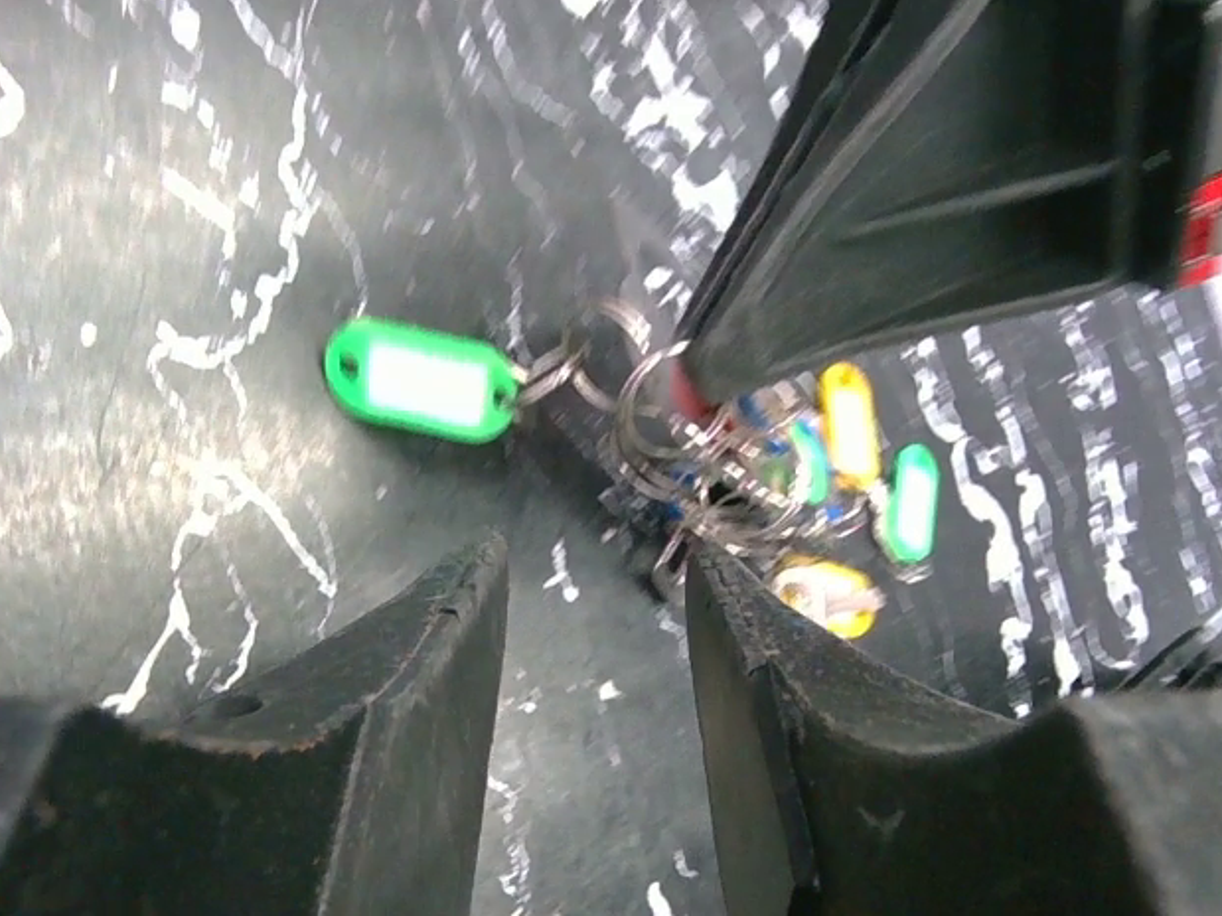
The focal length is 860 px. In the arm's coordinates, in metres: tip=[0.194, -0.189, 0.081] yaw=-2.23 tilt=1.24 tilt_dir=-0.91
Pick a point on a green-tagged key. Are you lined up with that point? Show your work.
Green-tagged key: at (421, 381)
Spot straight below the gripper: (414, 590)
Error right in the image ≈ -0.008 m
Error up in the image ≈ 0.048 m
Image right, in the arm's axes = (cos(yaw), sin(yaw)) = (cos(-2.23), sin(-2.23)) = (-0.612, -0.790)
Image up, in the arm's axes = (-sin(yaw), cos(yaw)) = (0.790, -0.612)
Move = error right × image right + error up × image up = -0.008 × (-0.612, -0.790) + 0.048 × (0.790, -0.612) = (0.043, -0.023) m
New position = tip + move = (0.194, -0.189) + (0.043, -0.023) = (0.237, -0.212) m
Length of the move = √(0.043² + (-0.023)²) = 0.049 m
Lined up (within 0.02 m)? 0.049 ≥ 0.02, so no
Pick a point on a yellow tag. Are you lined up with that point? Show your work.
Yellow tag: at (845, 387)
Spot straight below the gripper: (414, 590)
Error right in the image ≈ 0.155 m
Error up in the image ≈ 0.082 m
Image right, in the arm's axes = (cos(yaw), sin(yaw)) = (cos(-2.23), sin(-2.23)) = (-0.612, -0.790)
Image up, in the arm's axes = (-sin(yaw), cos(yaw)) = (0.790, -0.612)
Move = error right × image right + error up × image up = 0.155 × (-0.612, -0.790) + 0.082 × (0.790, -0.612) = (-0.030, -0.173) m
New position = tip + move = (0.194, -0.189) + (-0.030, -0.173) = (0.164, -0.362) m
Length of the move = √((-0.030)² + (-0.173)²) = 0.176 m
Lined up (within 0.02 m)? 0.176 ≥ 0.02, so no
